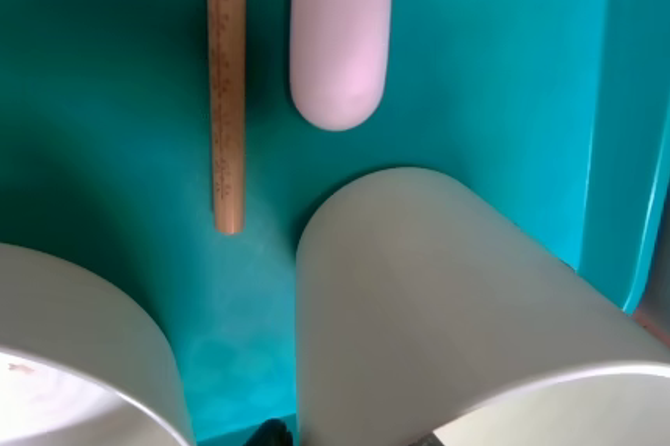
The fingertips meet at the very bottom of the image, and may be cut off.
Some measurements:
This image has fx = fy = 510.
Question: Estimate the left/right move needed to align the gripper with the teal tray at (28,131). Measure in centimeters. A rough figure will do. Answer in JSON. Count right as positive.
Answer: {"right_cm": -7}

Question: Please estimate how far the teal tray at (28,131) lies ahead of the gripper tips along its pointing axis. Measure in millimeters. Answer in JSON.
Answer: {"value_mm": 43}

